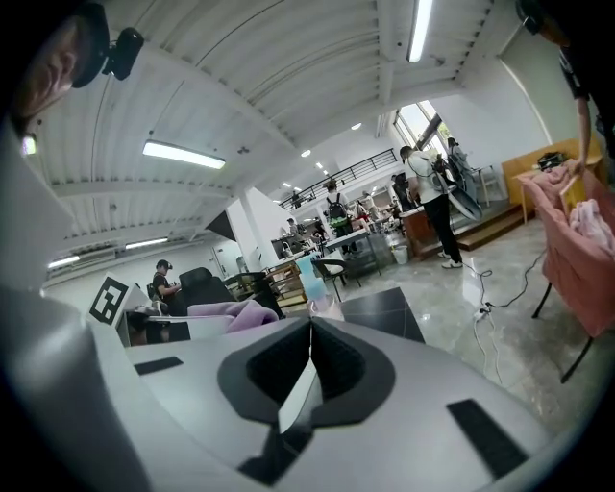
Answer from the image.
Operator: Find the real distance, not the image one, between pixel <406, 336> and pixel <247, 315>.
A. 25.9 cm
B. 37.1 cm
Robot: A
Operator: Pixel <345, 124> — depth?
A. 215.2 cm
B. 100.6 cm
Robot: A
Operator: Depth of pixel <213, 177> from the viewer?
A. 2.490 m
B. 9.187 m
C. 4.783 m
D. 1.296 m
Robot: A
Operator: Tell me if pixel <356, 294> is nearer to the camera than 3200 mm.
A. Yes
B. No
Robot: A
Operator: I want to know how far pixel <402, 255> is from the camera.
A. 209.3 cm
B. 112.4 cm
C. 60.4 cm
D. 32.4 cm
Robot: A
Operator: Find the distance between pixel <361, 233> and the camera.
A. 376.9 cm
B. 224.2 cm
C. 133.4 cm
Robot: B
